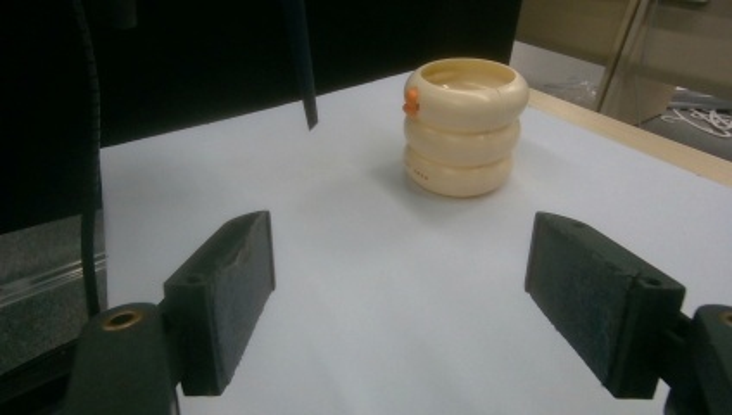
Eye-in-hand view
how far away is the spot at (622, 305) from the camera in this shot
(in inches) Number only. 2.7
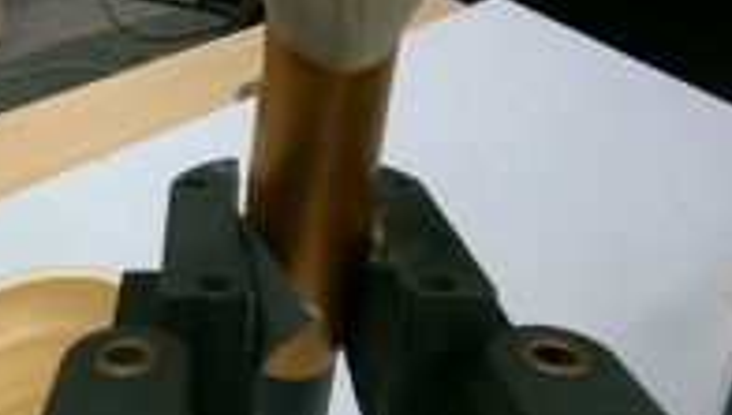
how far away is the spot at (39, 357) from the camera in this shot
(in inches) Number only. 10.3
